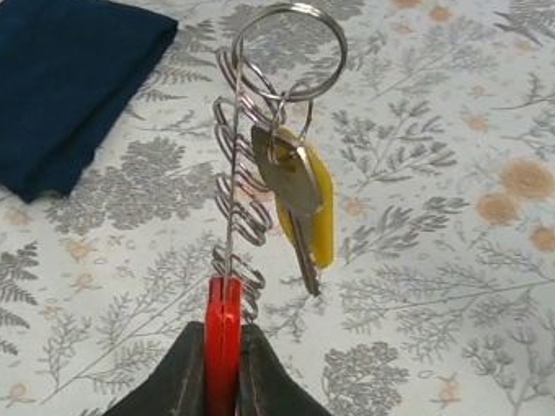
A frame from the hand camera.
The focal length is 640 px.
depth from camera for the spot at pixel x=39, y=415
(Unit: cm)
Roughly 36.9 centimetres from the viewpoint.
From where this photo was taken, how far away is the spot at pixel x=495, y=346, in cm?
Looks like 41.0 centimetres.
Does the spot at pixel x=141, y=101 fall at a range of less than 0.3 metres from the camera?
nope
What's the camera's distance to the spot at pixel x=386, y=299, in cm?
42.9 centimetres from the camera.
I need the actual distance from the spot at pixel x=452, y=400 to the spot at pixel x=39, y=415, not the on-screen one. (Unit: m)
Roughly 0.252 metres in a straight line.
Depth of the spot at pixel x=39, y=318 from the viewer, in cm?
Roughly 41.0 centimetres from the viewpoint.
